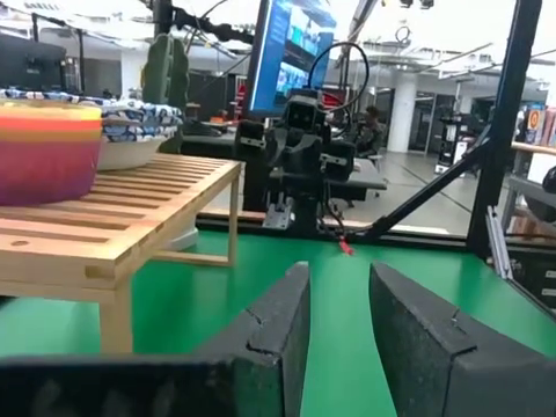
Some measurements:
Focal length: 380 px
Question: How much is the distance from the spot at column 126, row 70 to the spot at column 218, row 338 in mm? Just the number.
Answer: 4955

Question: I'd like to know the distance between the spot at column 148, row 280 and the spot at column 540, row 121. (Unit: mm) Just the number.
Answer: 3711

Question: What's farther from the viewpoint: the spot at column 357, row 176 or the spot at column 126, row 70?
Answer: spot at column 126, row 70

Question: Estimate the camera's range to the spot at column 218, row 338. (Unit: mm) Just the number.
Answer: 63

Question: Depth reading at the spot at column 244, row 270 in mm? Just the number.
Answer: 608

